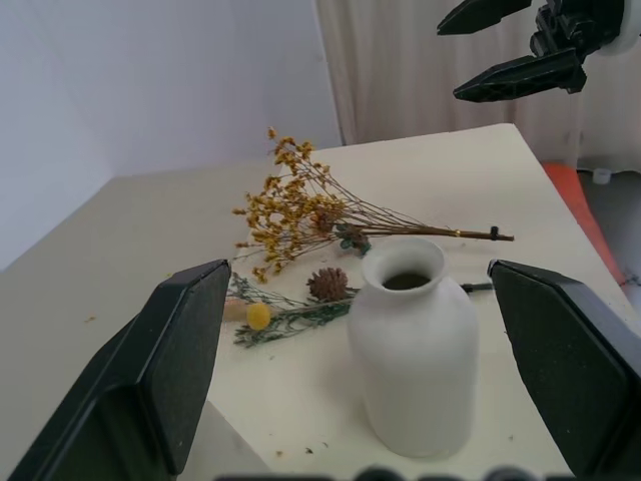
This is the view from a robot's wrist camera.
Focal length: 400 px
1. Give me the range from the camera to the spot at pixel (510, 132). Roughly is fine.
Approx. 62cm.
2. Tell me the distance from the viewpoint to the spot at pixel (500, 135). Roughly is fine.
Approx. 62cm.
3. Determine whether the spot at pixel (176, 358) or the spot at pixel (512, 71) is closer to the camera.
The spot at pixel (176, 358).
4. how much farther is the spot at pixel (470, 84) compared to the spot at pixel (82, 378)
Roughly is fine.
Approx. 24cm.
